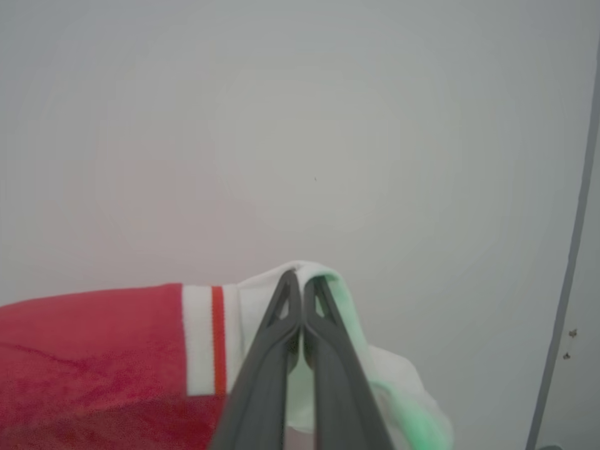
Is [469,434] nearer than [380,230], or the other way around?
[380,230]

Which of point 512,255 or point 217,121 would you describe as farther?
point 512,255

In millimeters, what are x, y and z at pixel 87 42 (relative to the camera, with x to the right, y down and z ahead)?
(-155, -134, 218)

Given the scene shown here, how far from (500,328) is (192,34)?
397 millimetres

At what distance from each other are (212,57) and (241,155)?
0.248 ft

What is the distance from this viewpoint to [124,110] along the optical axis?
0.227m

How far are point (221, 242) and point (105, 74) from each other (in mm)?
152

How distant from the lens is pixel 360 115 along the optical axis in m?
0.250

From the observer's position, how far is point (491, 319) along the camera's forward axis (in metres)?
0.321

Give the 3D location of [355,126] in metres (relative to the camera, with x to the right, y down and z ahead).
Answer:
(0.045, -0.079, 0.251)

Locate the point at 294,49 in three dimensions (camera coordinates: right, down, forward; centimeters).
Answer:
(-0.4, -13.5, 23.6)

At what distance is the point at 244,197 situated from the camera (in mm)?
249

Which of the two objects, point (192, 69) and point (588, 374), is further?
point (588, 374)

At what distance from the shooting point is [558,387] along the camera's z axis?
1.329ft

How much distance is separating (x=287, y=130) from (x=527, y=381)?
382mm

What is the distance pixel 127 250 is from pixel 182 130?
0.104 metres

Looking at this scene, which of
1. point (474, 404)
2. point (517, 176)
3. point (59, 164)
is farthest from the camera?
point (474, 404)

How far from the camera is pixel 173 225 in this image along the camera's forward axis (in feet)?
0.806

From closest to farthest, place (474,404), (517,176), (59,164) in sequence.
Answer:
1. (59,164)
2. (517,176)
3. (474,404)

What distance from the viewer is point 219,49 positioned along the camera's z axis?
0.760 feet

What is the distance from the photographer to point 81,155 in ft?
0.745

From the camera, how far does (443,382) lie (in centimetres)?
34.3
